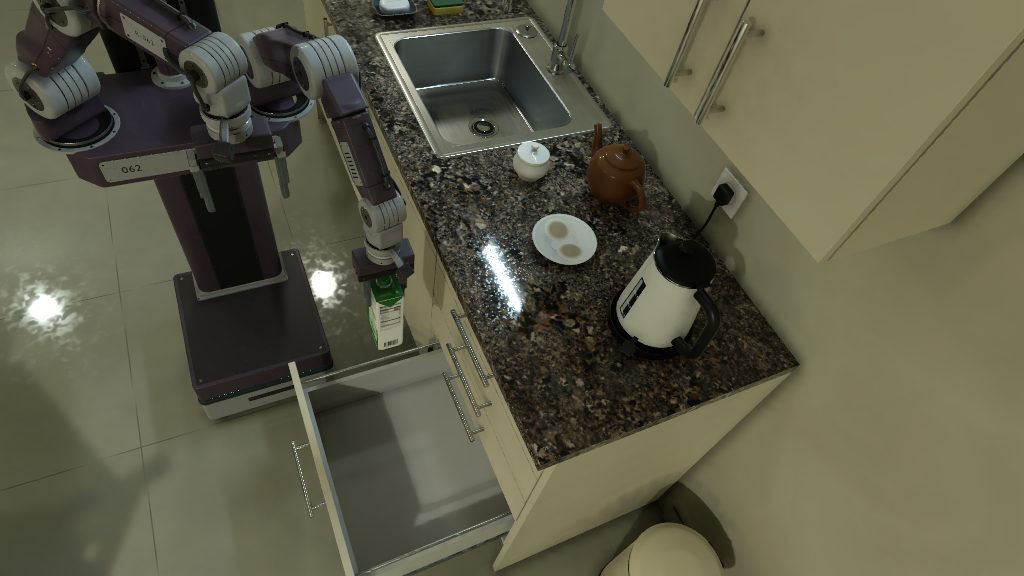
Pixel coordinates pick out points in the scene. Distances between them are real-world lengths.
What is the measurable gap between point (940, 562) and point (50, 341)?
2.491m

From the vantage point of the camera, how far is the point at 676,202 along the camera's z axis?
157.2 centimetres

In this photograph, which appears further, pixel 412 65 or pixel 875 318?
pixel 412 65

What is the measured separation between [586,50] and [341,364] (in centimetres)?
129.3

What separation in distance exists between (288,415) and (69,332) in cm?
79.4

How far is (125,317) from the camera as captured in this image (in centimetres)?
215.3

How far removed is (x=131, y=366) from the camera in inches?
80.88

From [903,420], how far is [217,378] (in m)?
1.704

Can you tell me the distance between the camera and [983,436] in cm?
101.2

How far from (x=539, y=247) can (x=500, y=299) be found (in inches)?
6.33

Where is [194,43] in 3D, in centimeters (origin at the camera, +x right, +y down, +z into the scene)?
(-42.6, -32.8, 84.3)

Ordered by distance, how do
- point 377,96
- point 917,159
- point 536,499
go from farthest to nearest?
point 377,96, point 536,499, point 917,159

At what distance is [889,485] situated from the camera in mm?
1203

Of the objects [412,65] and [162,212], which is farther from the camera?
[162,212]

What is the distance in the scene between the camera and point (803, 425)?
137.1 cm

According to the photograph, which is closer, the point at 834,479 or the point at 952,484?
the point at 952,484

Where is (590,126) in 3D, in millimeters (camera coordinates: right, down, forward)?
(211, -435, 1693)

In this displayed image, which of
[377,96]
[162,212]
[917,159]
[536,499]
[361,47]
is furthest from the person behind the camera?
[162,212]

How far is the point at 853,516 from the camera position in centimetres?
130.5

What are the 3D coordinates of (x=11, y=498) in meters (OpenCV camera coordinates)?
(-1.413, 0.594, 1.774)

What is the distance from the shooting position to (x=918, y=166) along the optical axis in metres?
0.745

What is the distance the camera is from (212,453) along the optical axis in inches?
76.02

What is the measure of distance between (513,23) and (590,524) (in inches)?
60.69
